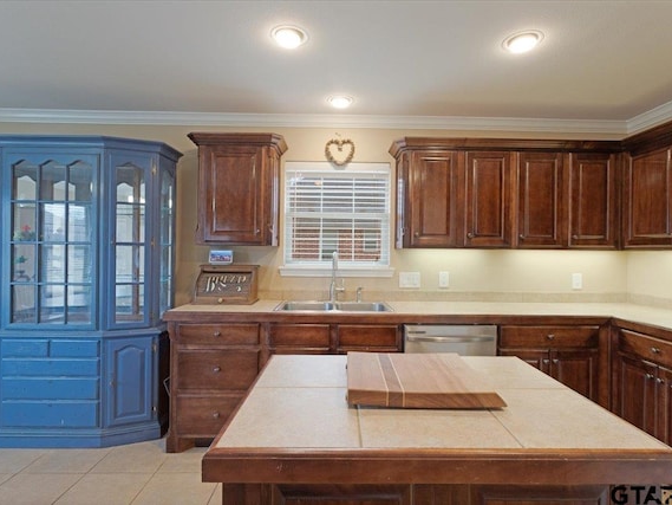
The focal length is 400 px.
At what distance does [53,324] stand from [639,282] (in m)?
4.56

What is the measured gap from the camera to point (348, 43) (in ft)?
7.16

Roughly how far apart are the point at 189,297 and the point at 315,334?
4.38 feet

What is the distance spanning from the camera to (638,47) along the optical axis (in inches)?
87.4

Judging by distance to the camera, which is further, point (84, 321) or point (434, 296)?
point (434, 296)

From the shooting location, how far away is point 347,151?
11.1 feet

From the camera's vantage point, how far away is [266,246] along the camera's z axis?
3.22 m

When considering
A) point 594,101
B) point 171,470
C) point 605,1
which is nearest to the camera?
point 605,1

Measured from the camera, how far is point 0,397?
274 cm

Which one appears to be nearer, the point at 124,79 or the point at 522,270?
the point at 124,79

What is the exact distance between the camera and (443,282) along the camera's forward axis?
339cm

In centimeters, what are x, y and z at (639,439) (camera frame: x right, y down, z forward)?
(71, 44, 93)

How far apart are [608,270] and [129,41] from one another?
3928mm

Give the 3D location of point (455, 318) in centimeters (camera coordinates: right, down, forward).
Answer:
(81, 45, 271)

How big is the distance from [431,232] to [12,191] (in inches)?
120

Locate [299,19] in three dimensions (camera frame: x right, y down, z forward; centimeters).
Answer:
(-18, -116, 197)

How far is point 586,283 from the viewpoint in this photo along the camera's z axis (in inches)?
134

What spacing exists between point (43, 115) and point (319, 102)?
2342 millimetres

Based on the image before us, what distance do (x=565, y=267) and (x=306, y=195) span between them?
2.30 metres

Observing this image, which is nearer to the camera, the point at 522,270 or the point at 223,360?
the point at 223,360

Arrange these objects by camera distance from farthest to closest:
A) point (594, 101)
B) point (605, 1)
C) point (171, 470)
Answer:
point (594, 101) > point (171, 470) > point (605, 1)

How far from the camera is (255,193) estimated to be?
119 inches

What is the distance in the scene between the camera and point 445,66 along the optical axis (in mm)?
2441
